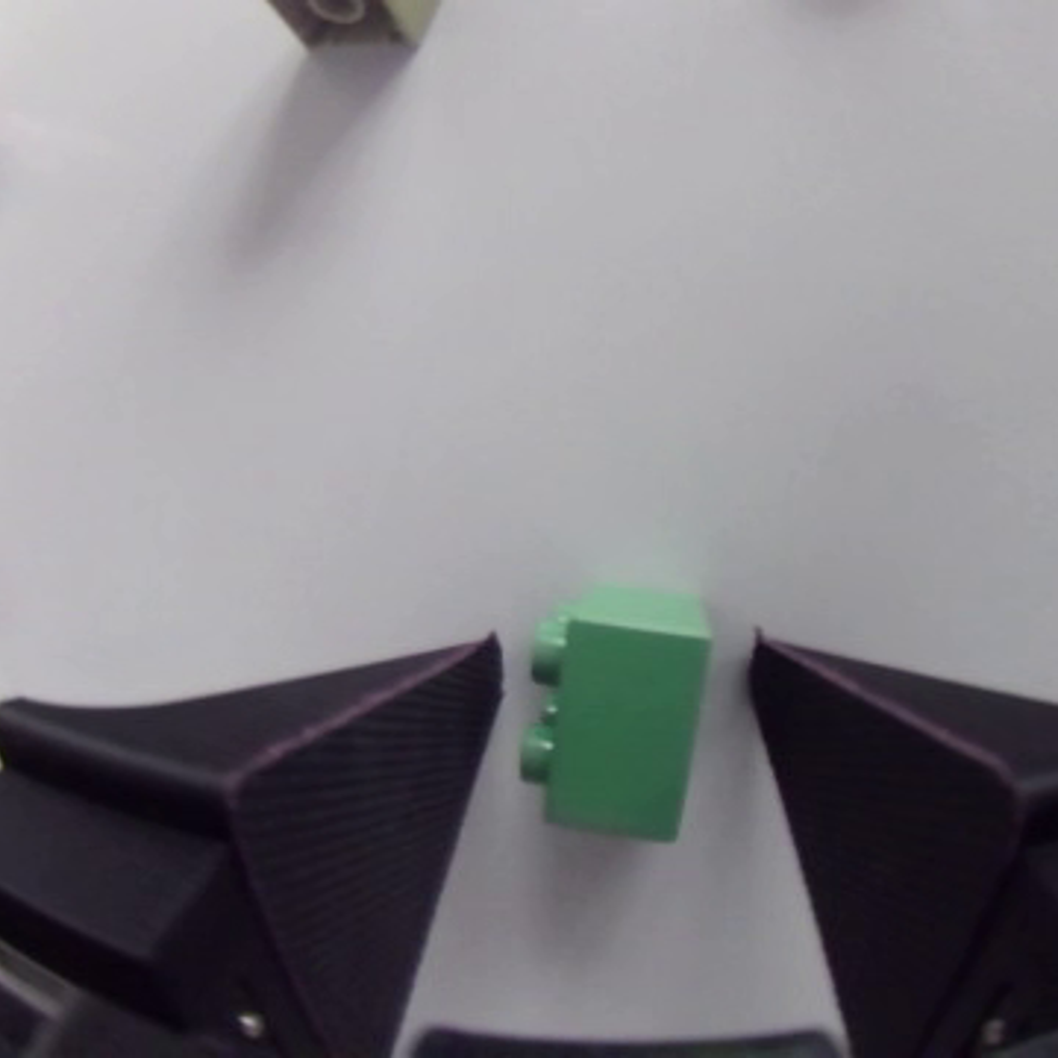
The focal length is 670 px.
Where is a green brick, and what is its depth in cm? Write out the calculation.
Location: (624, 645)
Edge pixels: (553, 699), (695, 722)
Apparent size = √((695 − 553)² + (722 − 699)²) = 144 px
Actual size ≈ 1.9 cm
Distance = focal length × actual size / apparent size = 670 × 1.9 / 144 = 8.8 cm
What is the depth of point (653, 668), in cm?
8.4
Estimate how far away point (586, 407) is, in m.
0.12
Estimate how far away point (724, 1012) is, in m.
0.11
